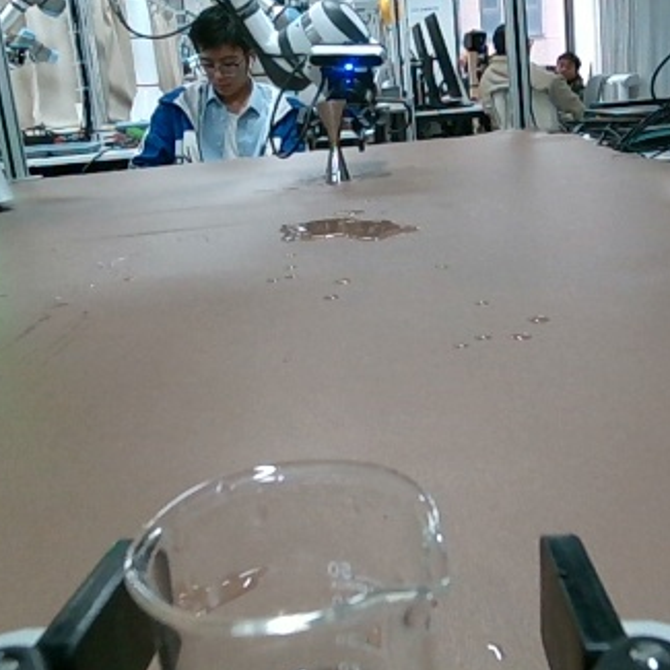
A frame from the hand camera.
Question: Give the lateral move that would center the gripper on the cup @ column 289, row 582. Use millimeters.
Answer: Left: 16 mm.

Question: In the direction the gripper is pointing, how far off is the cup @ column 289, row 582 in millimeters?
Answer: Approx. 22 mm.

